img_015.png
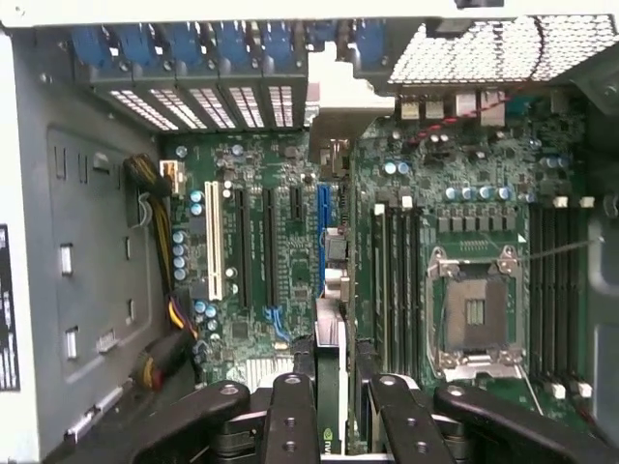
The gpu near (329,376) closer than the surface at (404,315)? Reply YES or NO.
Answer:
YES
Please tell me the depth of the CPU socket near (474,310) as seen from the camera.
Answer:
29.5 cm
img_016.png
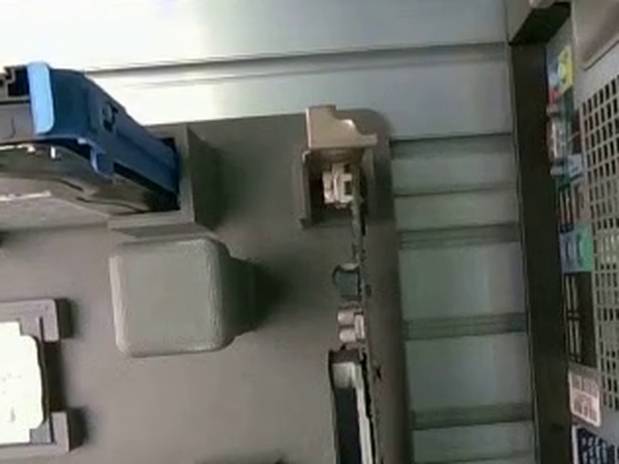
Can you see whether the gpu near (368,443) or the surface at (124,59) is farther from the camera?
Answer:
the surface at (124,59)
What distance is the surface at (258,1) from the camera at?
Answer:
35.2 cm
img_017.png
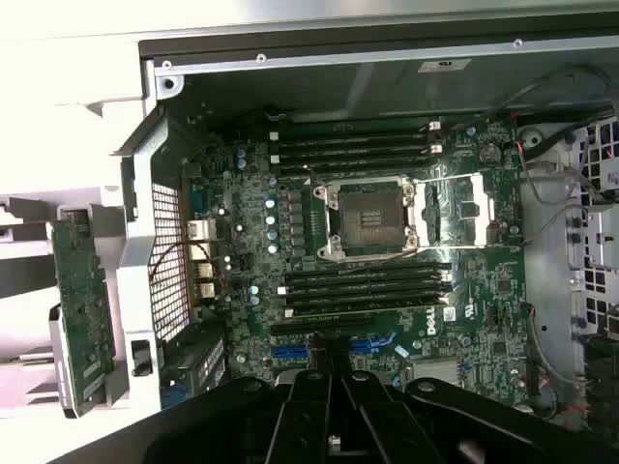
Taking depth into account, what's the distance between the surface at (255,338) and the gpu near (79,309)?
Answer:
14.9 cm
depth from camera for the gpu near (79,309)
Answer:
30.3 cm
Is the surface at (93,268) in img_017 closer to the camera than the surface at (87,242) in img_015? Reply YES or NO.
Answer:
NO
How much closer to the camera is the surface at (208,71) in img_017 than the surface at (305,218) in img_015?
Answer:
9.0 cm
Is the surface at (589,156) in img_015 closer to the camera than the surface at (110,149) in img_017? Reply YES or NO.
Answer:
NO
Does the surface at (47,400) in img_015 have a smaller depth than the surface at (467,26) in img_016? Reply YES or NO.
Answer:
YES
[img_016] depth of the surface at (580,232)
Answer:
29.4 cm
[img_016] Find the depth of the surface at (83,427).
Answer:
33.6 cm
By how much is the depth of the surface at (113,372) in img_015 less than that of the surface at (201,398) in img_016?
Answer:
12.5 cm
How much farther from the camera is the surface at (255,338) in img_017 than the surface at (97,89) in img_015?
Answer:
16.8 cm
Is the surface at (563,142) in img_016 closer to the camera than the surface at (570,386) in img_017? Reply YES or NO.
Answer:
YES
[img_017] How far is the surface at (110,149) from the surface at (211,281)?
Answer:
16.2 cm
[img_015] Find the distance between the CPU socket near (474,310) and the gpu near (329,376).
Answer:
20.1 cm
